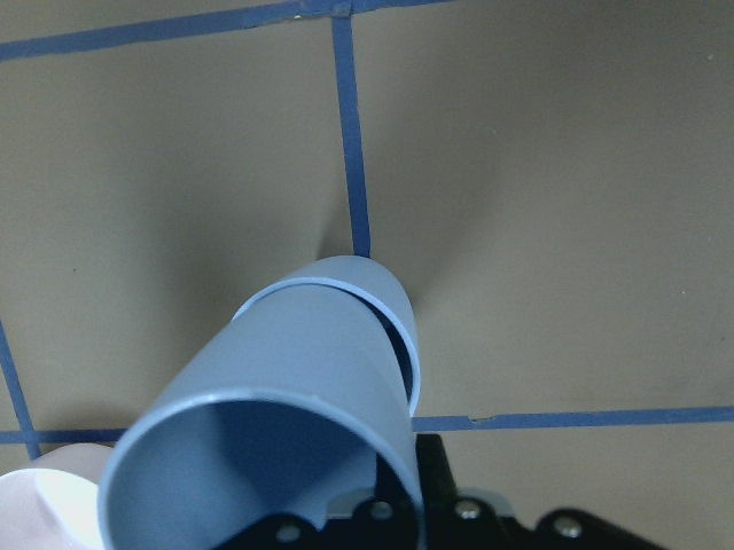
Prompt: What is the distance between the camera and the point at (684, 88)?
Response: 25.9 centimeters

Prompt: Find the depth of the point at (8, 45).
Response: 28.8 centimeters

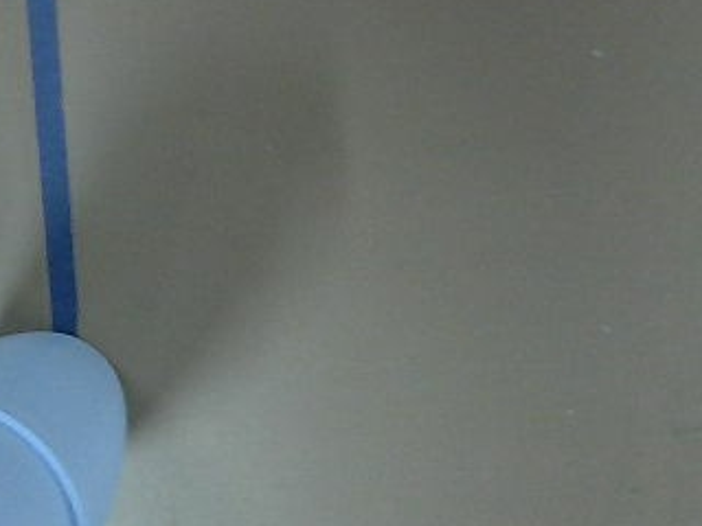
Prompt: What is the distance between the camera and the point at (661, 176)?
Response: 36.0 centimeters

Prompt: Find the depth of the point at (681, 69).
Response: 35.3 centimeters

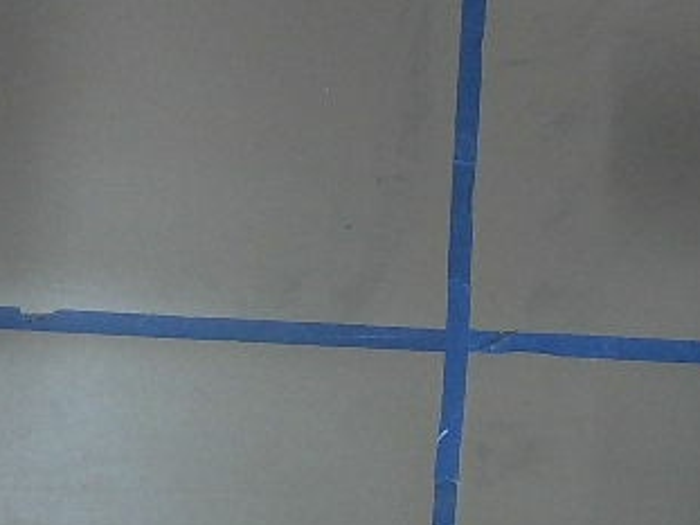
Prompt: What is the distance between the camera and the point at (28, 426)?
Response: 46.2 centimeters

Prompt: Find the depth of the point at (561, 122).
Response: 44.7 centimeters

